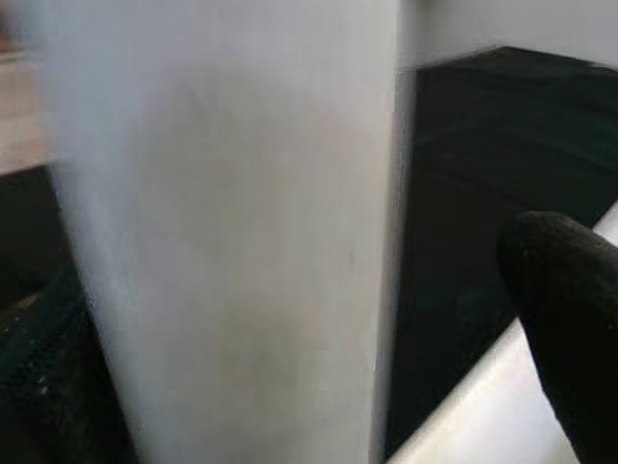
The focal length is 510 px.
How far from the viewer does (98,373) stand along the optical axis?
0.07 meters

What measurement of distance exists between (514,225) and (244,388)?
60 mm

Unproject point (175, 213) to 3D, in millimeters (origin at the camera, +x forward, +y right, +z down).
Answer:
(54, -14, -2)

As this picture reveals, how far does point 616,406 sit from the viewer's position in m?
0.07

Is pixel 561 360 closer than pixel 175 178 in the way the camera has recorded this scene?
No

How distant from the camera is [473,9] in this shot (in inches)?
33.82

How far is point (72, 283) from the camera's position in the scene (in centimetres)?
6.8

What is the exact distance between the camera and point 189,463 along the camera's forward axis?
0.228 feet

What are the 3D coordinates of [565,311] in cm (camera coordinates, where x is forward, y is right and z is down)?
(7.6, 3.8, 1.2)

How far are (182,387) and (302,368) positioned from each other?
0.01 meters

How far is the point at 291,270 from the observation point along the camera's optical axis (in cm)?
5.9

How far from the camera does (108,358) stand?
66mm

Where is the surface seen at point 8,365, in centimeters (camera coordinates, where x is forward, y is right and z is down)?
(6.2, -3.7, 1.6)

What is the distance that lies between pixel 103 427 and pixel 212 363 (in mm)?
20

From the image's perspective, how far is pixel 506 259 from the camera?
0.304ft

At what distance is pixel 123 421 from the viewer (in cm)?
6.9

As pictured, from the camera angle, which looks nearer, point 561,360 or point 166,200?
point 166,200

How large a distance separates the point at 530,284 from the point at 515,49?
0.88m

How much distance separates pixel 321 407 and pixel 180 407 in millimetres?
18
